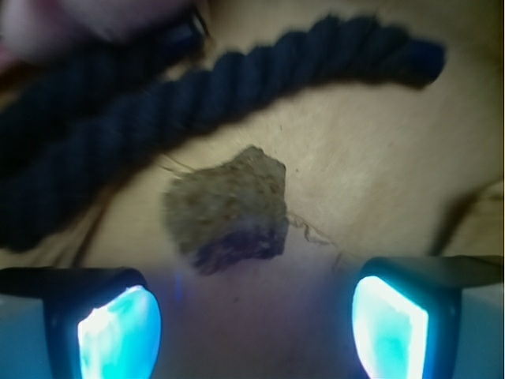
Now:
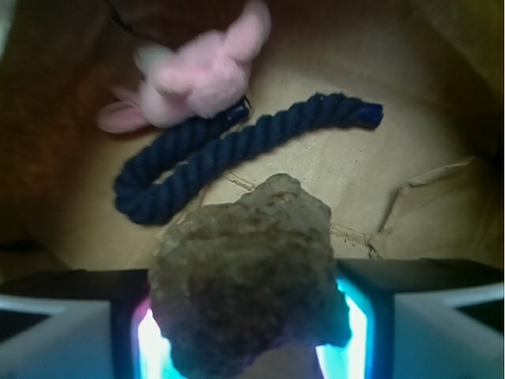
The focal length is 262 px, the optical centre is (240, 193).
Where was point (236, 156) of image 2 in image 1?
[170, 127]
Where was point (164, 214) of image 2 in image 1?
[25, 236]
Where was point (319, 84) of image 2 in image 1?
[334, 3]
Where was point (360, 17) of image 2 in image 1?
out of view
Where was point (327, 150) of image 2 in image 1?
[340, 123]
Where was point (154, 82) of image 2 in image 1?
out of view
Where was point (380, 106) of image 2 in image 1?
[440, 48]
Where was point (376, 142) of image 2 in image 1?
[426, 114]
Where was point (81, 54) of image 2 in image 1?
out of view
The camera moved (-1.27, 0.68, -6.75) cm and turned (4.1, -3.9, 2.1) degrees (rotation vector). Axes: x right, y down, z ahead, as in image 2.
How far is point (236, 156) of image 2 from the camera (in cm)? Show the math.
Same point in image 1: (170, 127)
Lens distortion: small
With the camera's turn undone = (170, 127) rotated by (-4.1, 3.9, -2.1) degrees = (188, 150)
Disparity in x = 188 - 236 = -48 px
Pixels from centre = 188 - 240 = -52 px
Depth = (focal length · move right - pixels from centre · move ahead) / disparity = (262 · (-1.27) - (-52) · (-6.75)) / (-48) = (-332.74 - 351) / (-48) = -683.74 / (-48) = 14.2 cm
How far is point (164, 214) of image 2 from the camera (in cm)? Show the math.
Same point in image 1: (25, 236)
Lens distortion: too large to triangulate
Estimated depth ≈ 13.6 cm
